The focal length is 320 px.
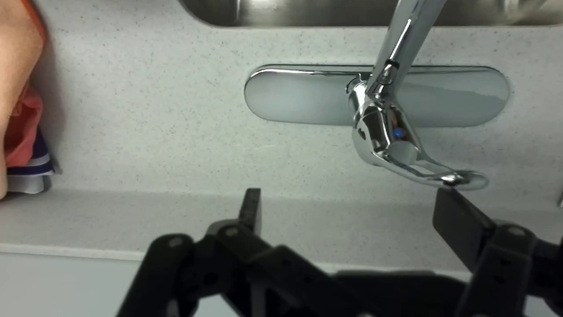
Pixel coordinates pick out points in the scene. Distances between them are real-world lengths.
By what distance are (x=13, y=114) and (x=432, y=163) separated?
0.386 meters

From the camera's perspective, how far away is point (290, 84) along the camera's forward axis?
31.9 centimetres

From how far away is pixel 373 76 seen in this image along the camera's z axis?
0.262 meters

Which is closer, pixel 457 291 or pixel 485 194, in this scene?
pixel 457 291

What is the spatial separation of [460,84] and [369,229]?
0.571 ft

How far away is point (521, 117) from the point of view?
32.6cm

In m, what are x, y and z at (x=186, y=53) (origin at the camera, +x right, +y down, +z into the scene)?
(-0.096, -0.106, 0.324)

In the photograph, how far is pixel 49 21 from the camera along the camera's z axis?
1.047 ft

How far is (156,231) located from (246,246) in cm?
29.4

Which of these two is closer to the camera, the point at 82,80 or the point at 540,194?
the point at 82,80

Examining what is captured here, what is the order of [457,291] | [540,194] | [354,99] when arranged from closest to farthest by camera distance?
1. [457,291]
2. [354,99]
3. [540,194]

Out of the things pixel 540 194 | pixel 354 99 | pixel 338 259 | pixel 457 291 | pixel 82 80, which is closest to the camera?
pixel 457 291

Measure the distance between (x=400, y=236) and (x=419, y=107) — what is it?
0.139 metres

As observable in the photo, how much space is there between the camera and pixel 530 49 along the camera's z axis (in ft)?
0.960

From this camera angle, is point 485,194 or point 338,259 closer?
point 338,259

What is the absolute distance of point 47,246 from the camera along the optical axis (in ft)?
1.144

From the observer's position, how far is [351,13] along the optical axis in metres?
0.322

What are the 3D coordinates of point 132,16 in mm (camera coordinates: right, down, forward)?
(-144, -136, 309)

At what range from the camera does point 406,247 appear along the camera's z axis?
338 millimetres

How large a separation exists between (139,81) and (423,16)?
0.281 metres

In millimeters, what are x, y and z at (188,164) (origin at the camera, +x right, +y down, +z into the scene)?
(-115, 7, 396)

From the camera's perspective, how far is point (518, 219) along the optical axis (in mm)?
379

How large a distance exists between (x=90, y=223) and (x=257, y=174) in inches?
7.99
